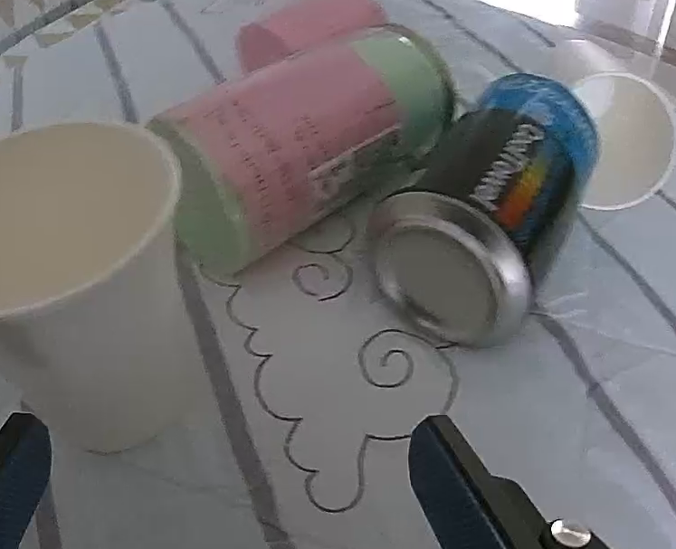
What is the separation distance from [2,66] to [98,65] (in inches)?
38.51

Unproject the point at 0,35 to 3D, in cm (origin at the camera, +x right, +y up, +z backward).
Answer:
(-77.6, 58.5, -106.3)

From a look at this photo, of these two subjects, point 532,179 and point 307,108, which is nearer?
point 532,179

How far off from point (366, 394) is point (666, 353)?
0.434 ft

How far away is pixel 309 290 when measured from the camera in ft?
0.714

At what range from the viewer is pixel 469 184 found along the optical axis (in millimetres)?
173

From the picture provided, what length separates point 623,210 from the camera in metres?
0.265

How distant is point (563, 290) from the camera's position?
226 millimetres

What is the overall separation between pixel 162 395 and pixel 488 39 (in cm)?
35.5

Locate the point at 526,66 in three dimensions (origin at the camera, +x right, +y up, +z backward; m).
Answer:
(0.139, 0.144, -0.362)

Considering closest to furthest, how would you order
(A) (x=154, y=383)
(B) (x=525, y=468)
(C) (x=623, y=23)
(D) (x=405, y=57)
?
1. (A) (x=154, y=383)
2. (B) (x=525, y=468)
3. (D) (x=405, y=57)
4. (C) (x=623, y=23)

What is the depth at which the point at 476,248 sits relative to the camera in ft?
0.553

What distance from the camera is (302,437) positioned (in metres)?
0.176

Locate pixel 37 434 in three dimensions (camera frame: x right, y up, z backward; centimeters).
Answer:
(-5.9, -3.3, -9.7)

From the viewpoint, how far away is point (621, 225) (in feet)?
0.842

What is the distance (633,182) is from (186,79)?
265 mm

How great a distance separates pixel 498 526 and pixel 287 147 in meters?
0.149

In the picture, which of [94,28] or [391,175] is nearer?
[391,175]

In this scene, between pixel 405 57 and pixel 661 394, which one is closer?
pixel 661 394

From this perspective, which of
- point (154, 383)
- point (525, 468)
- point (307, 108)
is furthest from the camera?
point (307, 108)

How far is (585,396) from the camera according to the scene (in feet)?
0.629

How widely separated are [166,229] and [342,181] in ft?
0.356

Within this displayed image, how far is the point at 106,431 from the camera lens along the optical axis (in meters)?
0.153
